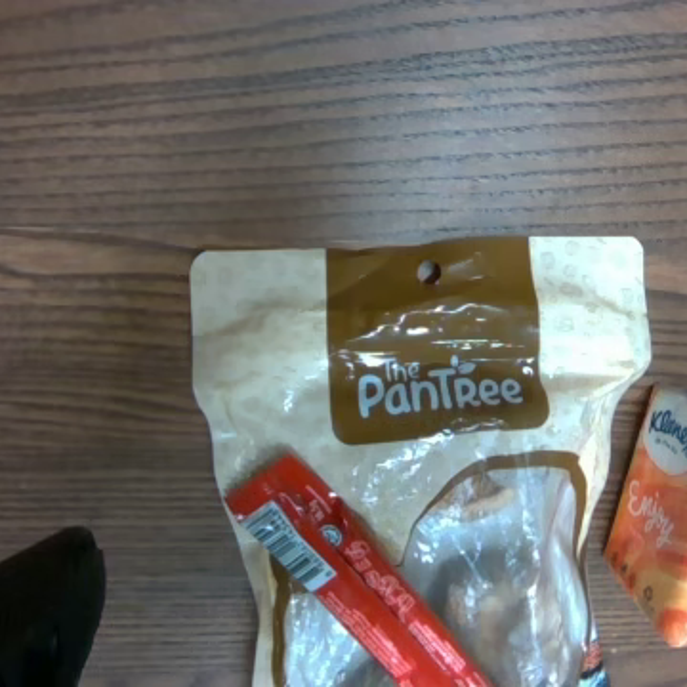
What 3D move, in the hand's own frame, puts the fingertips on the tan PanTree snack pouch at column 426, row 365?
right by 0.1 inches / down by 0.9 inches / forward by 4.2 inches

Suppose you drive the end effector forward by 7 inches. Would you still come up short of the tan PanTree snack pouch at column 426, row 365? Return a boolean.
false

